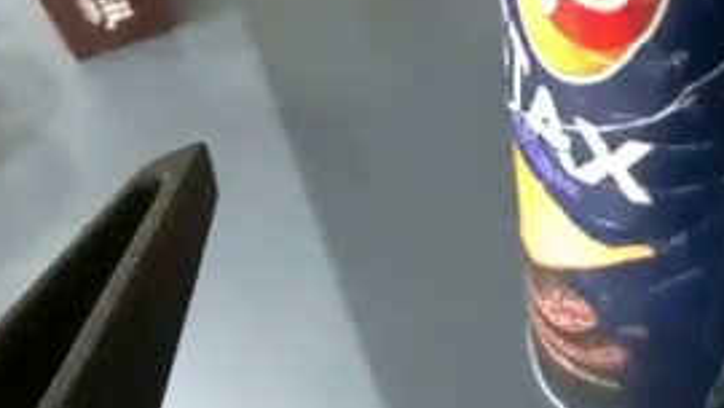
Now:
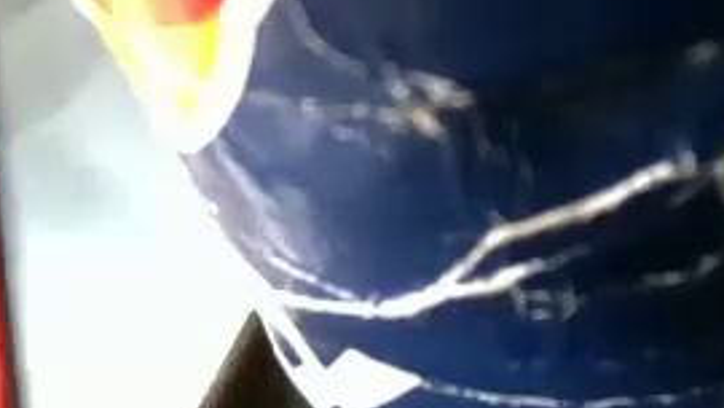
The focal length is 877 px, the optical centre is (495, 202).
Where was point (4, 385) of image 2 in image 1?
out of view
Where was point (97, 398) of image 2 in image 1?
out of view
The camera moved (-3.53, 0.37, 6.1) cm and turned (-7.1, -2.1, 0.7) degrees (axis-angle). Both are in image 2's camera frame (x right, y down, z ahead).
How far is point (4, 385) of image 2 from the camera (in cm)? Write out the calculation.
Same point in image 1: out of view, so can't triangulate
Depth by eye: about 21.0 cm
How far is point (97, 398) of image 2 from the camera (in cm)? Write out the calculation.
Same point in image 1: out of view, so can't triangulate
Depth by eye: about 20.6 cm
